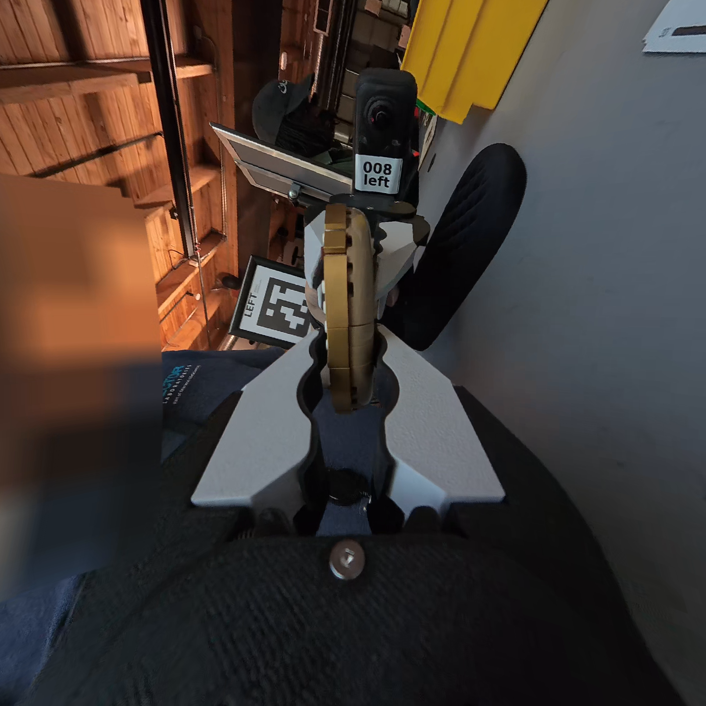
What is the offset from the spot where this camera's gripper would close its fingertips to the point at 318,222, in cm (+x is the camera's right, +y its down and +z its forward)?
(-2.1, -7.4, 4.5)

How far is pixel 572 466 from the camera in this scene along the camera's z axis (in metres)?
0.11

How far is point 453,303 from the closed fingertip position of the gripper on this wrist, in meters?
0.13

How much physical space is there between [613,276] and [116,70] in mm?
4233

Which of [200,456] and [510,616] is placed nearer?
[510,616]

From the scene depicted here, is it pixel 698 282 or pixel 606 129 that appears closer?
pixel 698 282

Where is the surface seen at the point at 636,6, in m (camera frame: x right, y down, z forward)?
(0.137, -0.167, 0.143)

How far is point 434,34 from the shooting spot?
26.0 centimetres

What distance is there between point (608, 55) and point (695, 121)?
94 millimetres

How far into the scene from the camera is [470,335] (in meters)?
0.22

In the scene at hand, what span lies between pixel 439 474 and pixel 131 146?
4.65m

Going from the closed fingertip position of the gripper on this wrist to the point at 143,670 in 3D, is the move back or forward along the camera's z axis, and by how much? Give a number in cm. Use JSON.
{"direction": "back", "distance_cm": 11.4}

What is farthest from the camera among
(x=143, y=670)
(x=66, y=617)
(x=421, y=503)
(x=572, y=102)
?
(x=66, y=617)

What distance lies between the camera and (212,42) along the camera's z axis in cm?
378.3

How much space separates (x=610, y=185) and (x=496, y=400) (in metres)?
0.11

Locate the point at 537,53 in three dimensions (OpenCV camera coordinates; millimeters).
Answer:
(149, -242, 239)

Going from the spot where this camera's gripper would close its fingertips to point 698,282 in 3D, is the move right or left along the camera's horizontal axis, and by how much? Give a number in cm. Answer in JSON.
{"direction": "right", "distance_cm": 10.2}

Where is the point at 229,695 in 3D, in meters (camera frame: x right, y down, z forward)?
(-0.016, 0.043, 0.038)

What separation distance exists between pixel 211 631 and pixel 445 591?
0.04 metres

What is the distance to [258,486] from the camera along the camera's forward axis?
6.5cm

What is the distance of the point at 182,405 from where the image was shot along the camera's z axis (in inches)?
12.67

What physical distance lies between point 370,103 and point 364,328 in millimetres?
195

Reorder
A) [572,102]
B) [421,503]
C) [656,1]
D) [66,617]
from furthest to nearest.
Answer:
[66,617] → [572,102] → [656,1] → [421,503]

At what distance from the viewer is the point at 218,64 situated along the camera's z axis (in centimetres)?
393.7

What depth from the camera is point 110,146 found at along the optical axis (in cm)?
305.2

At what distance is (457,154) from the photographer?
1.311ft

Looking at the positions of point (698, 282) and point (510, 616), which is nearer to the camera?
point (510, 616)
